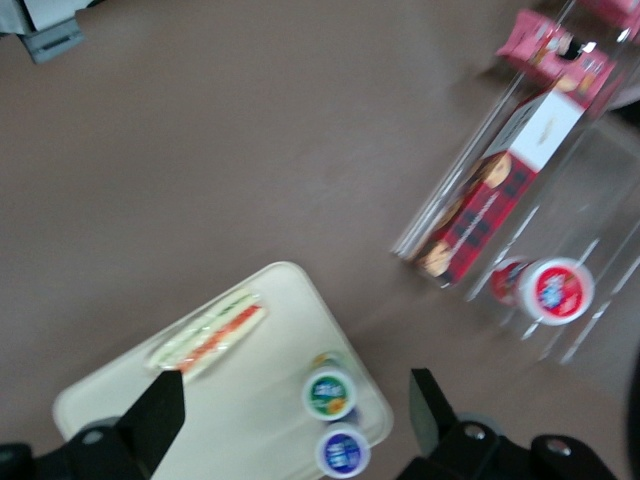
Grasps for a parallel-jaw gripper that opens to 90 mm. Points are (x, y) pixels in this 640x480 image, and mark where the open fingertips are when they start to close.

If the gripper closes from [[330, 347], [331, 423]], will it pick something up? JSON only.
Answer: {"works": false, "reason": "blocked"}

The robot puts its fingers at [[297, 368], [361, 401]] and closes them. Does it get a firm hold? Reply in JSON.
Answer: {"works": true}

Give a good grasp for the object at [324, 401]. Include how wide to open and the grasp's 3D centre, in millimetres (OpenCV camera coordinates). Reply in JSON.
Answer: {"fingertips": [[296, 383], [362, 387]], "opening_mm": 77, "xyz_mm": [6, 168, 446]}

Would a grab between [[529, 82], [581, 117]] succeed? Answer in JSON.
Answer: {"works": false, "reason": "off_balance"}

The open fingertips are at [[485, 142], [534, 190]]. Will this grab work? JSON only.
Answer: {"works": true}

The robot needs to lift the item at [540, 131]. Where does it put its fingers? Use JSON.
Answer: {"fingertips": [[483, 150], [512, 215]]}

